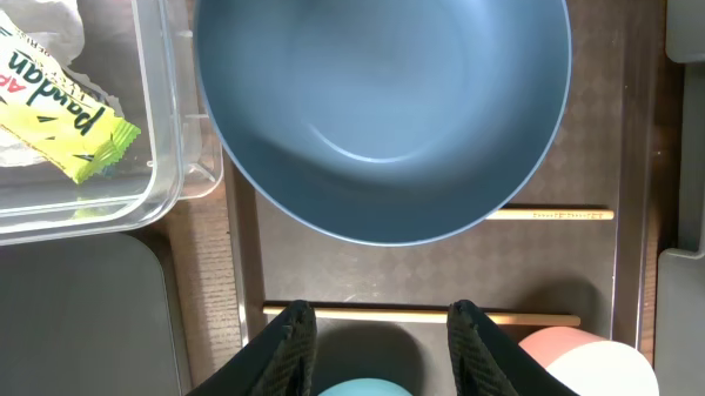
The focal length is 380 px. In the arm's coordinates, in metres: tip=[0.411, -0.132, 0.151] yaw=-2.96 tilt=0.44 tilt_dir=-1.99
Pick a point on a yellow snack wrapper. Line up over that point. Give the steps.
Yellow snack wrapper: pixel (55, 115)
Spot straight below the gripper: (324, 230)
Offset right in the picture ≈ -0.124 m
Offset up in the picture ≈ 0.056 m
Picture right, in the arm's axes = (cos(yaw), sin(yaw)) = (cos(-2.96), sin(-2.96)) = (-0.984, -0.181)
Picture up, in the arm's axes = (-sin(yaw), cos(yaw)) = (0.181, -0.984)
Move = offset right × picture right + offset up × picture up = -0.124 × (-0.984, -0.181) + 0.056 × (0.181, -0.984) = (0.132, -0.033) m
Target = tip + move = (0.411, -0.132) + (0.132, -0.033) = (0.543, -0.165) m
Length of the move = √(0.132² + (-0.033)²) = 0.136 m
Lined up before the move (within 0.02 m)? 0.136 ≥ 0.02, so no
